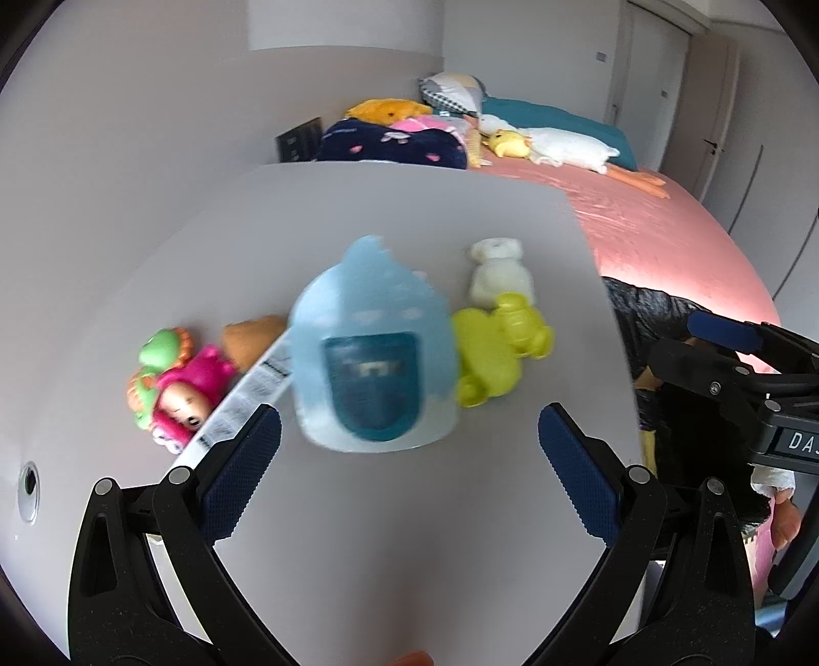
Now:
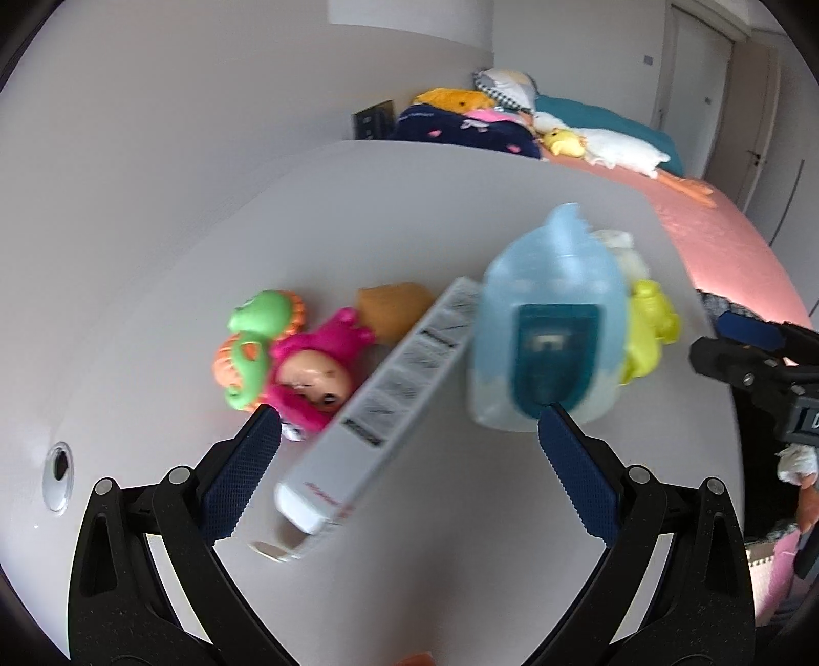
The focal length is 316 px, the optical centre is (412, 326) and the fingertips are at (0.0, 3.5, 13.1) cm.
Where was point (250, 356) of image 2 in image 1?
[147, 386]
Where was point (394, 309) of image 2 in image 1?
[250, 343]
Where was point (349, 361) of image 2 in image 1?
[209, 389]
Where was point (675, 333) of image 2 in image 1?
[548, 347]
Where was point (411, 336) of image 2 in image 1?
[255, 367]
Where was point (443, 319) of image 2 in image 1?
[283, 351]
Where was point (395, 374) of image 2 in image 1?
[237, 401]
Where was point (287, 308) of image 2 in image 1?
[176, 344]
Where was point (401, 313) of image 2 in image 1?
[255, 346]
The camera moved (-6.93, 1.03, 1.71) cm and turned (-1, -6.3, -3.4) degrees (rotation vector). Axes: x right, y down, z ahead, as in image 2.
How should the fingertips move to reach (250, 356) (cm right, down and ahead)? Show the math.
Match in image 1: (147, 386)
Lens distortion: too large to triangulate
Estimated depth ~ 14.5 cm
Right of the camera ~ -8.2 cm
Down from the camera ~ 1.5 cm
Offset = (right, down, depth) - fingertips = (-8.2, 1.5, 14.5) - (0.0, 3.5, 13.1) = (-8.2, -2.0, 1.4) cm
Would the fingertips close on that exact spot? no
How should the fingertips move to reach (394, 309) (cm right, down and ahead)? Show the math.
Match in image 1: (250, 343)
Lens distortion: too large to triangulate
Estimated depth ~ 16.2 cm
Right of the camera = (x - centre x) * depth / focal length = (394 - 412) * 16.2 / 316 = -0.9 cm
Down from the camera = (y - centre y) * depth / focal length = (309 - 326) * 16.2 / 316 = -0.9 cm
Offset = (right, down, depth) - fingertips = (-0.9, -0.9, 16.2) - (0.0, 3.5, 13.1) = (-0.9, -4.4, 3.1) cm
Would the fingertips close on that exact spot? no
